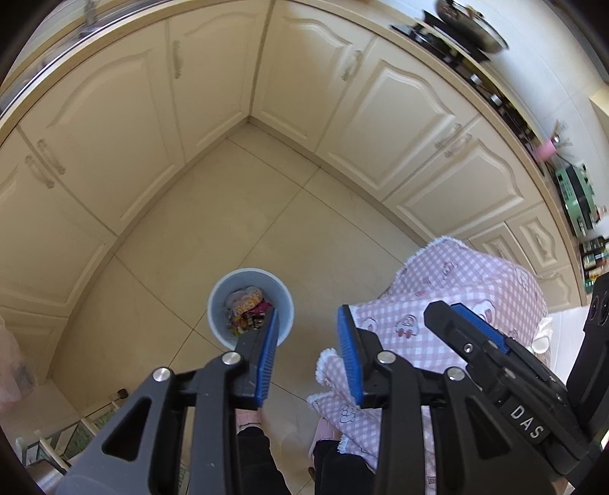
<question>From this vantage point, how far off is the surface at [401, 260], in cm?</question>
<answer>112.8 centimeters</answer>
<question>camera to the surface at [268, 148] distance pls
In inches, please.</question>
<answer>43.5 inches</answer>
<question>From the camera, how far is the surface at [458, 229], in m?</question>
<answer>0.909 meters</answer>
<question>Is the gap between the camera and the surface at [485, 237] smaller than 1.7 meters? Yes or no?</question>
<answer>Yes</answer>
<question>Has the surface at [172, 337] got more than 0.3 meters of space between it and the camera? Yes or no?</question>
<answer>Yes</answer>
